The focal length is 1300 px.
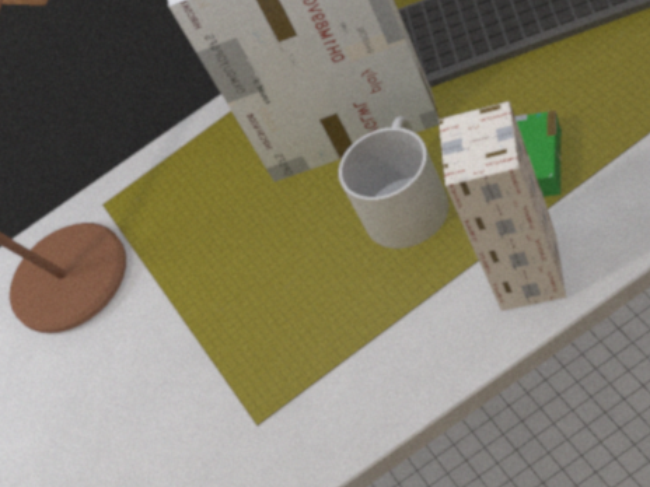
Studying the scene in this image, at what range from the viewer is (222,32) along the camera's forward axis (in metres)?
1.273

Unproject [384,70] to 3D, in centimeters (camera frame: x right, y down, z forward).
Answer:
(6.1, -17.7, 134.1)

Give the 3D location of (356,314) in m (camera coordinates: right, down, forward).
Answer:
(0.031, 0.071, 1.302)

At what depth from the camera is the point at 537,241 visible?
1.161 m

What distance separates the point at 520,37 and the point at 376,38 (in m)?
0.200

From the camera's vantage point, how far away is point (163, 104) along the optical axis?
5.944 ft

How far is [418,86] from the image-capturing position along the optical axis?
4.475 feet

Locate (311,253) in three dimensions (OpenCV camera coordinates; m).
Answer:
(-0.014, 0.011, 1.368)

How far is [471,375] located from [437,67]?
15.20 inches

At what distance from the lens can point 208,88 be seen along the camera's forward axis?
6.016ft

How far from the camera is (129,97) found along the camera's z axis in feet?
5.828

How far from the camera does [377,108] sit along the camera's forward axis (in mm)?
1381

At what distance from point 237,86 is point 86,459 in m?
0.412

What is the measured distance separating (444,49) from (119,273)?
0.437 m

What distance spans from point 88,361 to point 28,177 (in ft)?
1.537

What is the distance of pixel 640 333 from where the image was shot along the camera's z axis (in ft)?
6.973

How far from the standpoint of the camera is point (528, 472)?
204.9 centimetres
